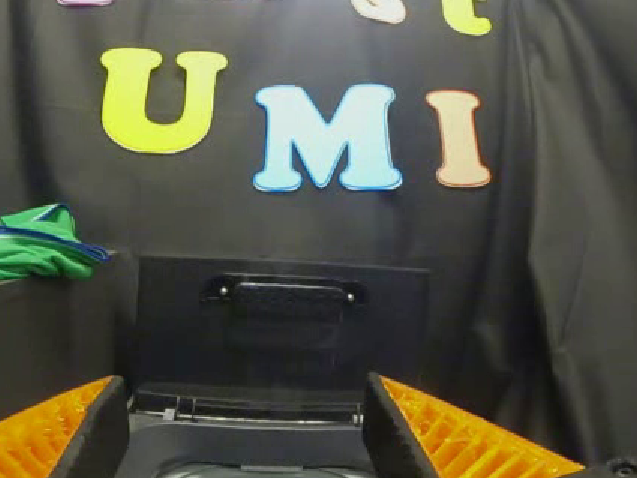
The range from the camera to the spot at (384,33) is 1214 mm.
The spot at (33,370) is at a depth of 355 mm.
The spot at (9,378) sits 311 mm from the camera.
